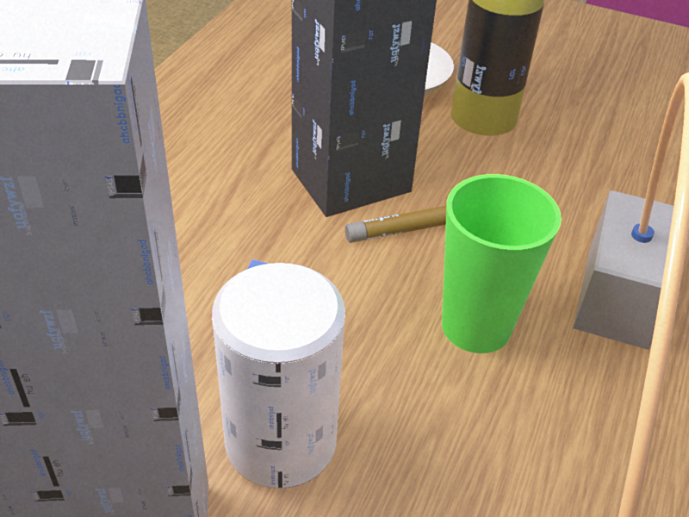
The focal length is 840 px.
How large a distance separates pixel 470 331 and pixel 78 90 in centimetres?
36.0

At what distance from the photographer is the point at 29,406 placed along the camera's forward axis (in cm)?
32.6

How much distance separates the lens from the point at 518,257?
48.1 centimetres

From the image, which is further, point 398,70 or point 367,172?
point 367,172

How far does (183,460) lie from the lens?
360 millimetres

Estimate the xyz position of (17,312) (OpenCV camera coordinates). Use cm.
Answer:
(-11.3, 1.9, 28.9)

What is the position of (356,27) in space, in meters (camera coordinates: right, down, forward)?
(0.008, -0.149, 0.541)

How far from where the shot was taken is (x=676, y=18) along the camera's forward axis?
1.931 m

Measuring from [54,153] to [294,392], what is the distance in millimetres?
204

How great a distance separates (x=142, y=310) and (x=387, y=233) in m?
0.353

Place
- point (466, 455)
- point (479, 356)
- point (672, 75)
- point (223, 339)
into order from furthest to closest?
point (672, 75) > point (479, 356) > point (466, 455) > point (223, 339)

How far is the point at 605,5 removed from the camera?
1.979 meters

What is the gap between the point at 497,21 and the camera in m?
0.658

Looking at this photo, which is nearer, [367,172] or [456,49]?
[367,172]

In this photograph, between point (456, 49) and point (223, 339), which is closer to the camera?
point (223, 339)

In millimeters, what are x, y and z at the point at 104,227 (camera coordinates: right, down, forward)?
(-76, -10, 264)

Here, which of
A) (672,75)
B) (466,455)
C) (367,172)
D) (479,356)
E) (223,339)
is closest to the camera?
(223,339)

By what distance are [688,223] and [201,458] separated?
10.84 inches

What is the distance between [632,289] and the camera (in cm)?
53.4

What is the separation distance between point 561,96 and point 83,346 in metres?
0.593

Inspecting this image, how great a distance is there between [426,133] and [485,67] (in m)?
0.078

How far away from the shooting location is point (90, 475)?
36.3 centimetres

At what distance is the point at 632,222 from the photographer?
0.565 m
